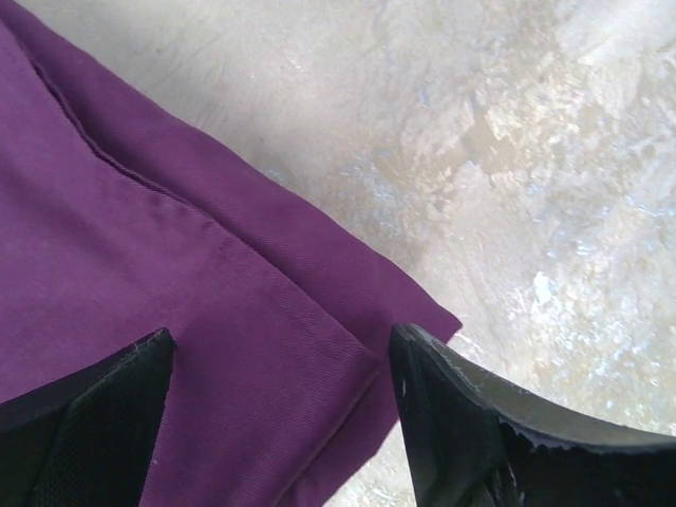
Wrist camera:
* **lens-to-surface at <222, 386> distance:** 148 mm.
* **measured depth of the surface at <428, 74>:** 242 mm.
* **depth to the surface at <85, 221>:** 154 mm.
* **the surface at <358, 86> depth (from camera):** 238 mm.
